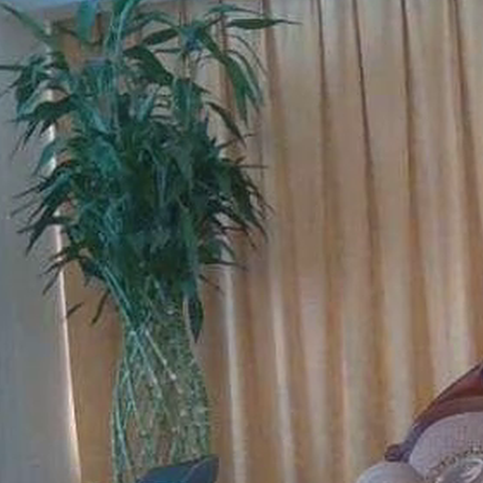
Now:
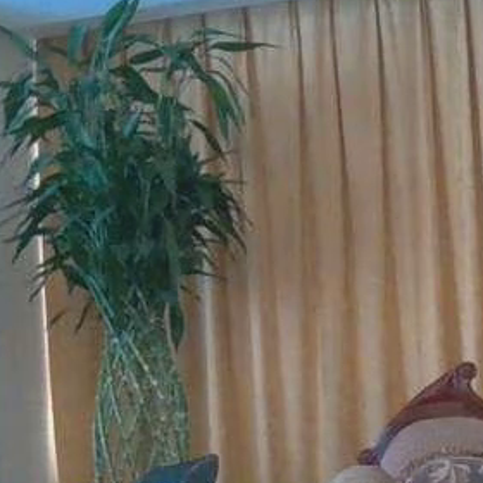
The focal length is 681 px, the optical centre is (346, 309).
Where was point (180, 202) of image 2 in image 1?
[197, 189]
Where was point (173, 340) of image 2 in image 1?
[192, 332]
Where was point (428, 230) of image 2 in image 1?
[456, 214]
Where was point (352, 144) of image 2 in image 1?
[376, 125]
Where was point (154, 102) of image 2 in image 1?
[169, 84]
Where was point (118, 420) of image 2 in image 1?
[136, 415]
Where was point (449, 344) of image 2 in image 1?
[479, 334]
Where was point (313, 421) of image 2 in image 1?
[337, 414]
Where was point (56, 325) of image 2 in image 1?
[73, 316]
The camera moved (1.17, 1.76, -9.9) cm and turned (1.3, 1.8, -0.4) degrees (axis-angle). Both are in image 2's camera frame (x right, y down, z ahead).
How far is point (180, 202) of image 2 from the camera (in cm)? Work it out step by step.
In image 1: (197, 189)
Lens distortion: small
Without the rotation = (197, 189) rotated by (-1.3, -1.8, 0.4) degrees = (176, 203)
Disparity in x = 176 − 180 = -4 px, too small to triangulate
Estimated depth ≈ 207.9 cm
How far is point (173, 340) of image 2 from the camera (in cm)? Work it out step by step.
In image 1: (192, 332)
Lens distortion: small
Without the rotation = (192, 332) rotated by (-1.3, -1.8, 0.4) degrees = (169, 347)
Disparity in y = 347 − 340 = 7 px, too small to triangulate
Estimated depth ≈ 231.4 cm
